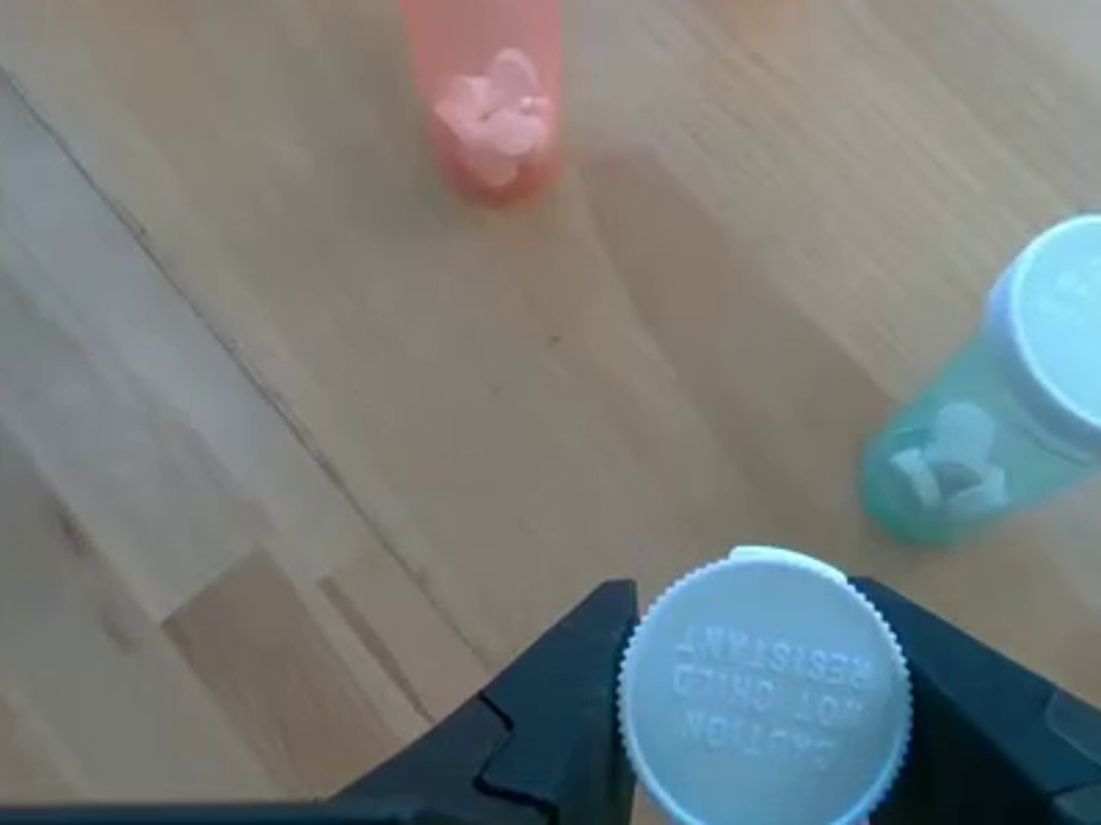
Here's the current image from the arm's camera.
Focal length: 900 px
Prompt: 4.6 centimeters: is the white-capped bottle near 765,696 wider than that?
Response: Nope.

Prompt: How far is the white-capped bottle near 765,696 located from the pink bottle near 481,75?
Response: ~11.6 centimeters.

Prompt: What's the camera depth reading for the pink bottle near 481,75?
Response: ~14.7 centimeters.

